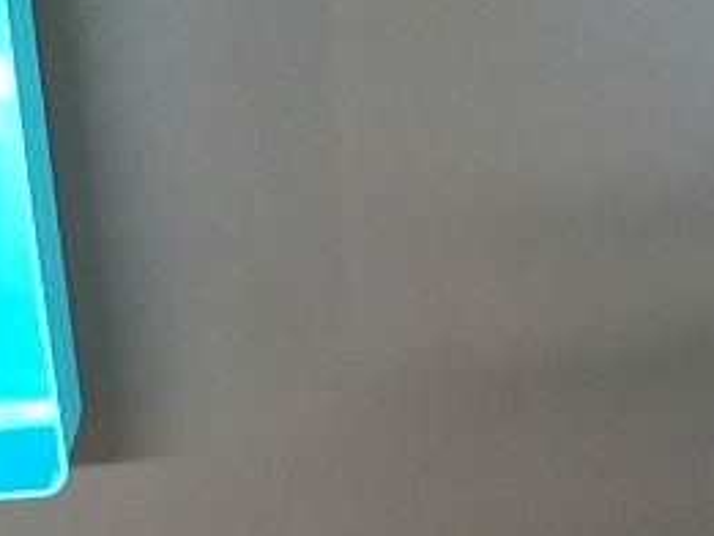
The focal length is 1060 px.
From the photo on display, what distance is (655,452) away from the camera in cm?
64.6

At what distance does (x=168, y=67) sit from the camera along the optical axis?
0.596 metres

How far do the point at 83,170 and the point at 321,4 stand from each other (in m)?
0.162

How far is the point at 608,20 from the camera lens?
0.613 m

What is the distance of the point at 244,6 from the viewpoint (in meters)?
0.595

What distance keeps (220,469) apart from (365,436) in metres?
0.089

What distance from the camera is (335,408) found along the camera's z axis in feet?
2.057

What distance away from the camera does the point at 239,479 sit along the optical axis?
0.627 meters

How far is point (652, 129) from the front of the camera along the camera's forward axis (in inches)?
24.51

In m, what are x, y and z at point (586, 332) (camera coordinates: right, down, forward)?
(0.132, 0.039, 0.634)

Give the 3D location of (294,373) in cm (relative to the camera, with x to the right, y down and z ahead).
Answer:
(-3.8, 6.3, 62.2)

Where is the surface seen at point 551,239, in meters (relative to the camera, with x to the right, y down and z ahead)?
(0.109, -0.015, 0.625)

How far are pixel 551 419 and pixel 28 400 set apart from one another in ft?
1.020

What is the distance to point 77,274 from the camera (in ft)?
1.985

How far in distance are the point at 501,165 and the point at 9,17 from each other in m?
0.279

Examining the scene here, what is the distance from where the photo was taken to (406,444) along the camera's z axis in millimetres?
633

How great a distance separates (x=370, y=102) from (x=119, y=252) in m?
0.166

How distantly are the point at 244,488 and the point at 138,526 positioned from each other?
70 mm

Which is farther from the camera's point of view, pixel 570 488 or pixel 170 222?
pixel 570 488
